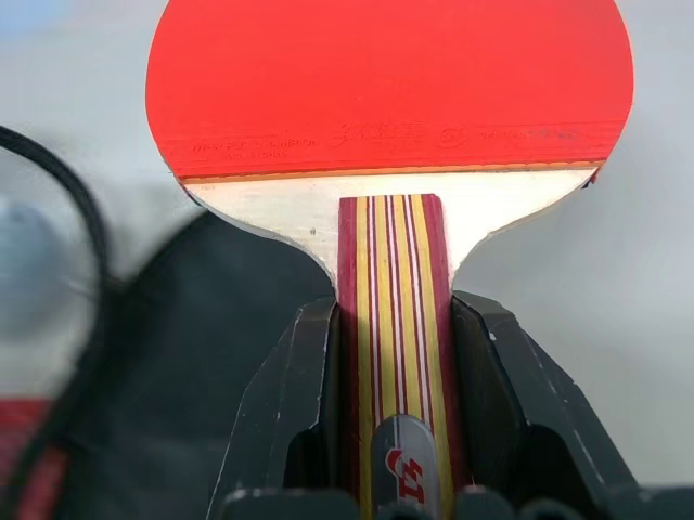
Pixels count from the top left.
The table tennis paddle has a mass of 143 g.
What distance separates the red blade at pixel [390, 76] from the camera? 0.122 m.
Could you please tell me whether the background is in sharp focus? No, the background looks blurry, especially on the left side.
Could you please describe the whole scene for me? A table tennis paddle with red rubber and a striped handle is held between two black gripper jaws. Behind it is a pale grey surface, with a blurry dark object, a black cord-like loop and a patch of red on the left.
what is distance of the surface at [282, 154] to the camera 0.119 m.
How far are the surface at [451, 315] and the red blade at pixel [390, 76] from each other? 0.073 m.
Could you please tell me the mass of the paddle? The paddle has a mass of 143 g.
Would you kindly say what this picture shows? It shows a red table tennis paddle with its striped handle held between the dark jaws of a gripper.
